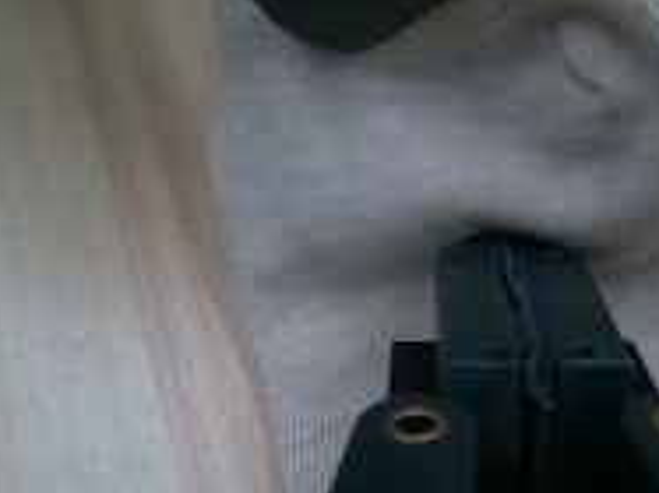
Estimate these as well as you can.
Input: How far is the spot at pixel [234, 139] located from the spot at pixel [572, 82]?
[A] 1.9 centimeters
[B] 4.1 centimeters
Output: B
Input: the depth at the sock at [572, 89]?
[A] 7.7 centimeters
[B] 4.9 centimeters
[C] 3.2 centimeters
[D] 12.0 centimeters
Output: A
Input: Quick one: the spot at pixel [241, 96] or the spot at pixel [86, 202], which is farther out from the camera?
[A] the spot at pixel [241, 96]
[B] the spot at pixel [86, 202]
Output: B
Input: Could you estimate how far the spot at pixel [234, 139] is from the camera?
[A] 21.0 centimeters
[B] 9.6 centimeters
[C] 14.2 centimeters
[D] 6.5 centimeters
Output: B
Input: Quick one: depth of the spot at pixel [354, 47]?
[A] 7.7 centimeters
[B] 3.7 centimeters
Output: A
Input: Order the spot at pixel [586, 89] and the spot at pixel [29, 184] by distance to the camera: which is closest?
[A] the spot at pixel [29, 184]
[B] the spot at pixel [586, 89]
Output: B
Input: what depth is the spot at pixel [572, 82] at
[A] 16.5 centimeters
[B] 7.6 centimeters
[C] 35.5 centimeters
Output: B
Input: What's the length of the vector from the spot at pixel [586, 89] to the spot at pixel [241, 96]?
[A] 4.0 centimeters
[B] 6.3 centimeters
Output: A
